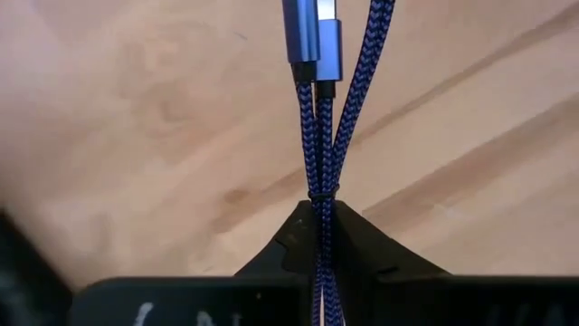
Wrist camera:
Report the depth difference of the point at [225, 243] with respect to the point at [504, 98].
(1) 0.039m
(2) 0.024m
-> 1
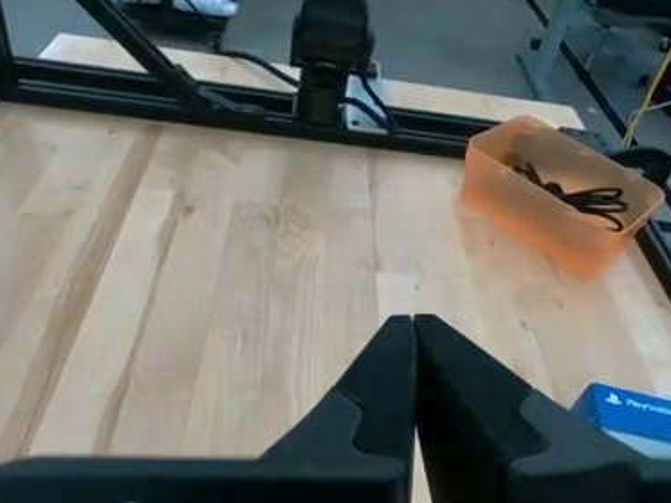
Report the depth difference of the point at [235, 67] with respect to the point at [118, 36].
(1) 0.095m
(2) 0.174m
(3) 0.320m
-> 2
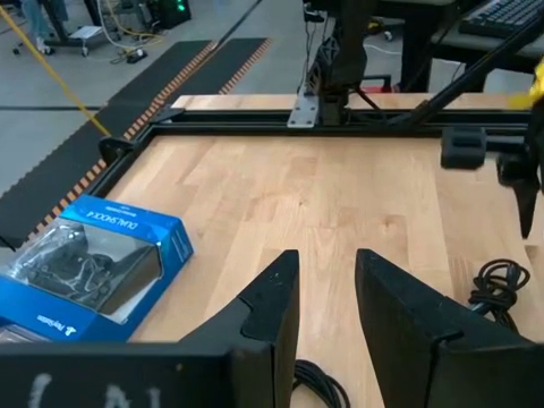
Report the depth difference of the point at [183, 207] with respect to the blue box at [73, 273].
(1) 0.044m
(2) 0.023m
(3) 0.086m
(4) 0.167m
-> 4
